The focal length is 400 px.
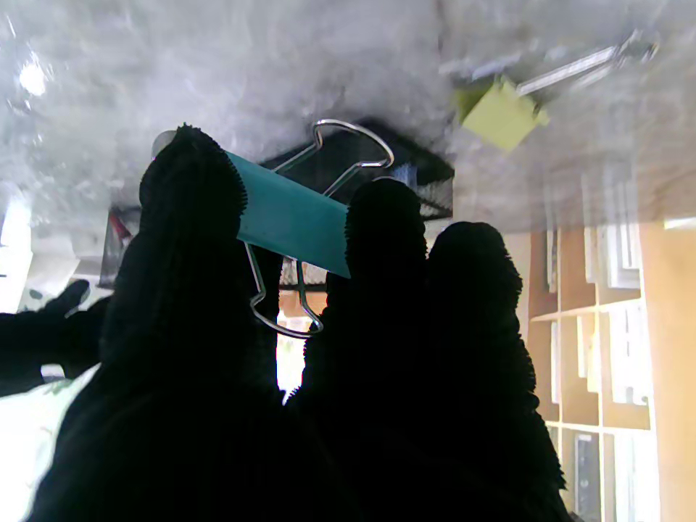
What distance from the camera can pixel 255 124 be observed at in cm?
25.4

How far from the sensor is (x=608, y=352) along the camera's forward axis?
1.389 feet

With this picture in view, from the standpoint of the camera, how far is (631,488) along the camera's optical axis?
0.376 meters

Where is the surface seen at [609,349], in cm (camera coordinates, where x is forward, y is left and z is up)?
(42.4, -27.1, -9.2)

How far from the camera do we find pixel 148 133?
271 mm

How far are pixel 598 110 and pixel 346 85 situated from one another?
142 millimetres

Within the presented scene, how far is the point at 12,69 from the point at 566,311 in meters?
0.517

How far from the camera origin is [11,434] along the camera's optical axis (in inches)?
38.34

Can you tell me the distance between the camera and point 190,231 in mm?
72

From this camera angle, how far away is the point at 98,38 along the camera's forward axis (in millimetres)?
177

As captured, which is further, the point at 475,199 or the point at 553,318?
the point at 553,318

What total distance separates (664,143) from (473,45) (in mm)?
174

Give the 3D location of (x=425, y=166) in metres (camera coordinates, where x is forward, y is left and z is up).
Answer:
(0.293, -0.055, 0.069)

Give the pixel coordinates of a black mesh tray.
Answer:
(373,175)

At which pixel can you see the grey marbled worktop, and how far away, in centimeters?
[90,88], 21.6 centimeters

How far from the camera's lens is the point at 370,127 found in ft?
0.833

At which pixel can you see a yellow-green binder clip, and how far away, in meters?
(502, 115), 0.211 meters

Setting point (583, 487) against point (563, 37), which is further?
point (583, 487)

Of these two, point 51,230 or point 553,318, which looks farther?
point 51,230

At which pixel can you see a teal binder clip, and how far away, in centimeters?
[289,218], 11.0 centimeters

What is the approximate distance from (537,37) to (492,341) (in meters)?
0.156
